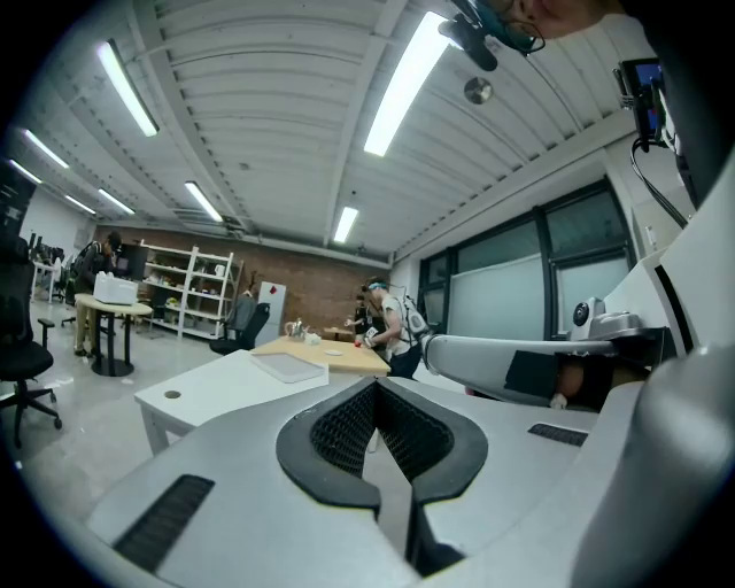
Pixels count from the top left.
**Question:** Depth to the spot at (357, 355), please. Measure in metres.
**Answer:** 1.500m

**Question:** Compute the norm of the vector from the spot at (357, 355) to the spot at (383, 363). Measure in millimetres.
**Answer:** 276mm

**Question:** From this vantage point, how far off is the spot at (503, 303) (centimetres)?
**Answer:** 201.8cm

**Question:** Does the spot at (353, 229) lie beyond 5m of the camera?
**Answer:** no

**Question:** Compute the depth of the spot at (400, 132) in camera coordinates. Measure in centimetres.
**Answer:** 135.2cm

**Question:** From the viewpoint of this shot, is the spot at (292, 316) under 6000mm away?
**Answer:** yes

